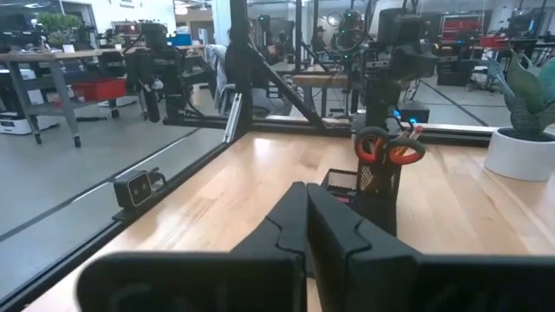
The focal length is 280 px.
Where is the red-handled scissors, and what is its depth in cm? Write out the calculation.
Position in the image: (378, 150)
Endpoints: (354, 143), (424, 149)
Size in the image = √((424 − 354)² + (149 − 143)²) = 70 px
True size ≈ 7.3 cm
Depth = focal length × true size ÷ size in the image = 280 × 7.3 ÷ 70 = 29.2 cm
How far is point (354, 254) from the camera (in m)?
0.061
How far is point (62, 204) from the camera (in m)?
1.961
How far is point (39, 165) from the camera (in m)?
2.582
